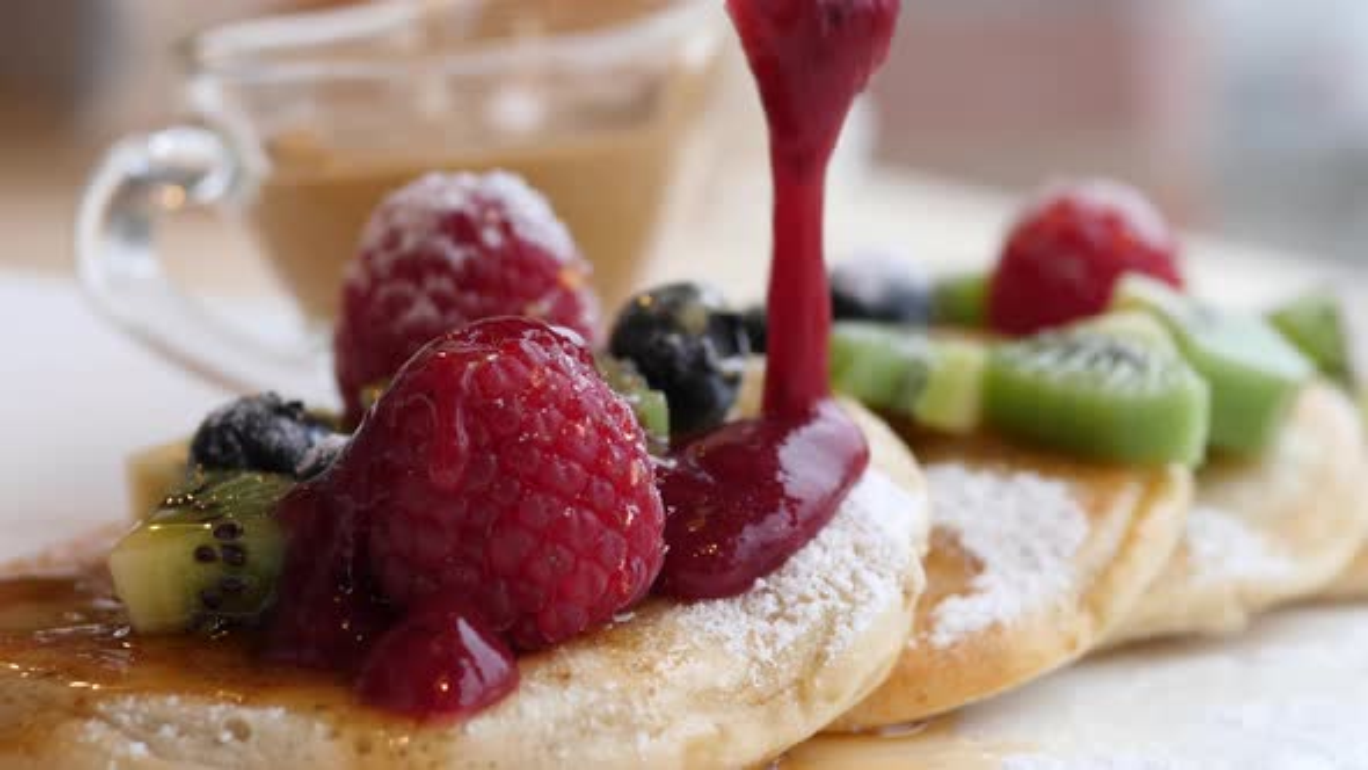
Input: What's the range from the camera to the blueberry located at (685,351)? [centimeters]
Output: The blueberry located at (685,351) sits 20.3 cm from the camera.
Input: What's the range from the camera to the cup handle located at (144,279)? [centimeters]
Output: The cup handle located at (144,279) sits 27.8 cm from the camera.
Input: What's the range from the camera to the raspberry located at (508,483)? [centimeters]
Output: The raspberry located at (508,483) sits 17.2 cm from the camera.
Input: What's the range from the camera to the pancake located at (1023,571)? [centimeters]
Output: The pancake located at (1023,571) sits 20.9 cm from the camera.
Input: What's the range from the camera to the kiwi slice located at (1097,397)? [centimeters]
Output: The kiwi slice located at (1097,397) sits 22.5 cm from the camera.
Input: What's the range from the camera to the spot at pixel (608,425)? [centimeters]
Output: The spot at pixel (608,425) sits 17.7 cm from the camera.
